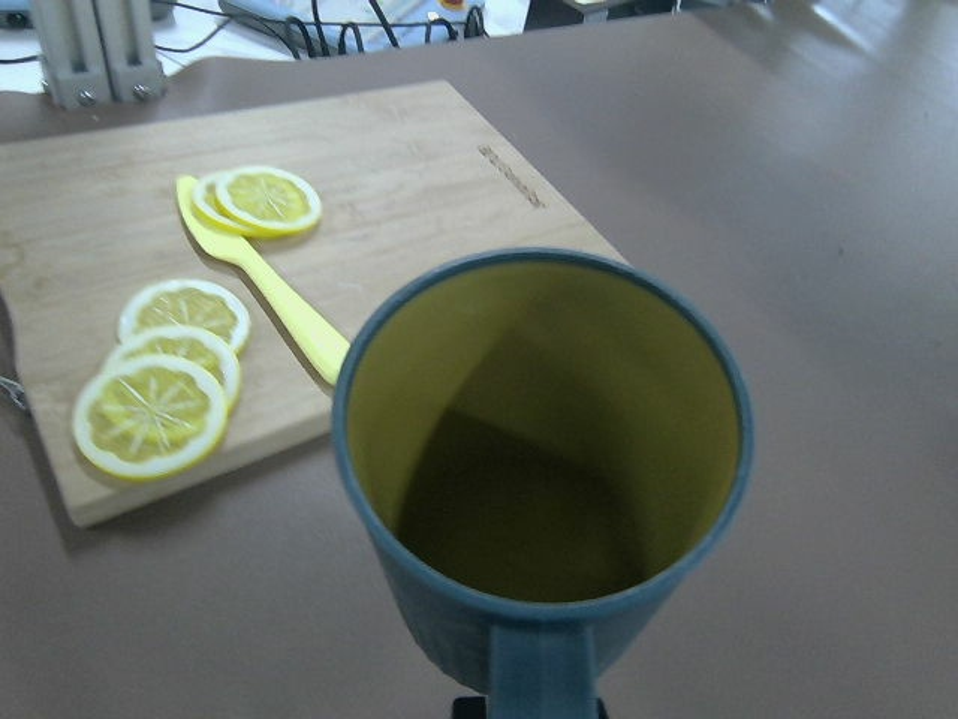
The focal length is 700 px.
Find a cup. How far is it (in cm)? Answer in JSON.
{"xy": [577, 531], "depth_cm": 18.6}
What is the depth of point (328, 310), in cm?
35.9
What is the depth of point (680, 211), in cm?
52.1
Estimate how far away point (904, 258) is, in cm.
54.5
